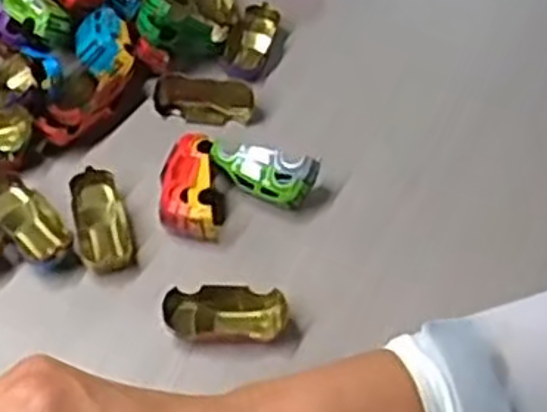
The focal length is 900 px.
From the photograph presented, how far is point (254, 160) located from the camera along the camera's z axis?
528mm

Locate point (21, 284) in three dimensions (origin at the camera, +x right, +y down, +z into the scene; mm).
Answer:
(-140, 43, 499)

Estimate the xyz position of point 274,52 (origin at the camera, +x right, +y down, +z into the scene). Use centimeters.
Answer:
(0.1, -10.7, 61.9)

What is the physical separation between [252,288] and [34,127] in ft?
0.577

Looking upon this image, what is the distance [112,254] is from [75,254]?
0.84 inches

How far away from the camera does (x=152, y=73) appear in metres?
0.598

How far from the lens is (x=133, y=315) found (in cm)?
48.5

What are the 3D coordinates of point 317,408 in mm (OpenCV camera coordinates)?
(16, 74, 341)

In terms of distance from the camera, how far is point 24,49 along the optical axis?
0.589 metres

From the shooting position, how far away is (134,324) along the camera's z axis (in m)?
0.482

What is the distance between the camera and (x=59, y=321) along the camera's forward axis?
485mm

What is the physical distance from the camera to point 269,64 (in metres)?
0.616

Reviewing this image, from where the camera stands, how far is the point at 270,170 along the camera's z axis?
52.7 centimetres

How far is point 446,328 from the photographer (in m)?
0.378

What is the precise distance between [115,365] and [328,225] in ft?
0.509
